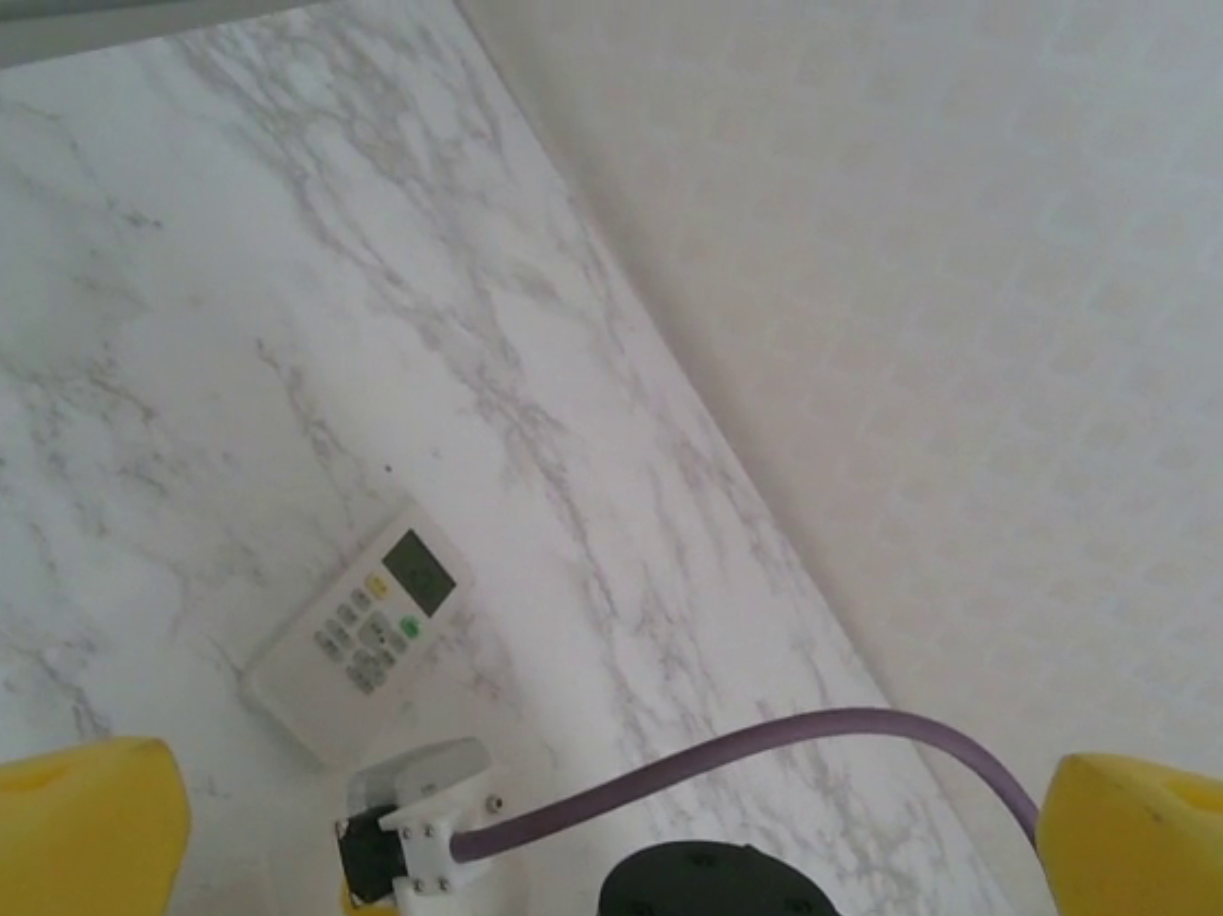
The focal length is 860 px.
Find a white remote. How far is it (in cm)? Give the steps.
Position in the image: (327, 673)
Endpoints: (324, 593), (409, 673)
Size in pixels = √((409 - 324)² + (673 - 593)²) = 117 px
True size ≈ 5.4 cm
Depth = focal length · true size / size in pixels = 860 · 5.4 / 117 = 39.7 cm
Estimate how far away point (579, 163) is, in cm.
66.4
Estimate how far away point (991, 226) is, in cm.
57.0
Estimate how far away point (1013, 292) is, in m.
0.587
